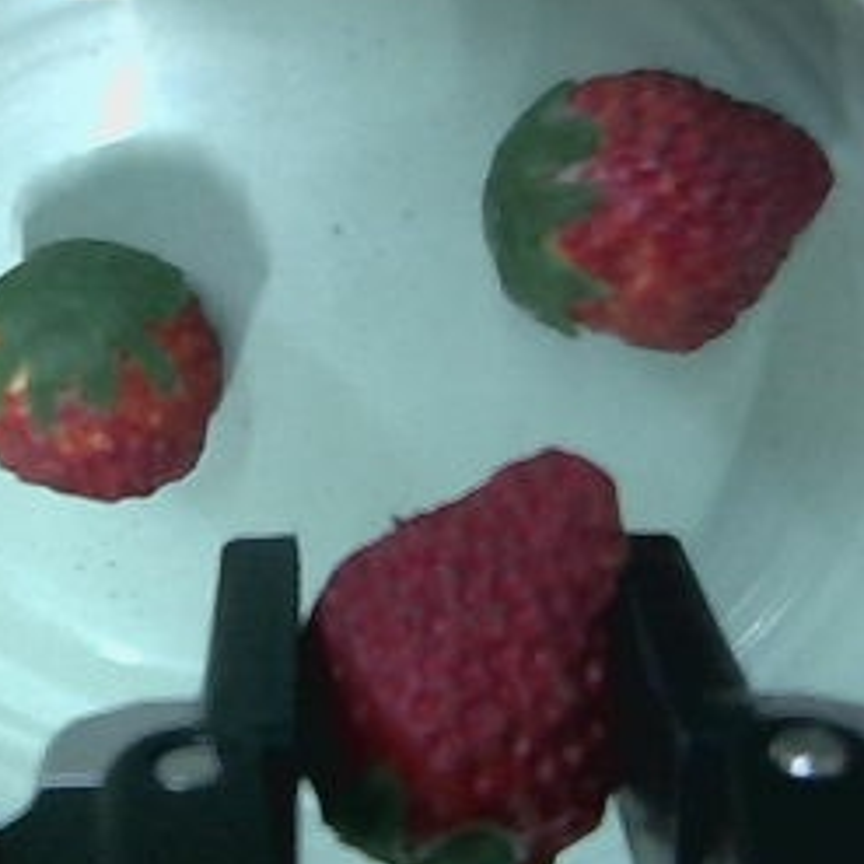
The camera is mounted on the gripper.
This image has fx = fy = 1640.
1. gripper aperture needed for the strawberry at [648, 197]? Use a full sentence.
Edge to edge, the strawberry at [648, 197] spans 3.2 cm.
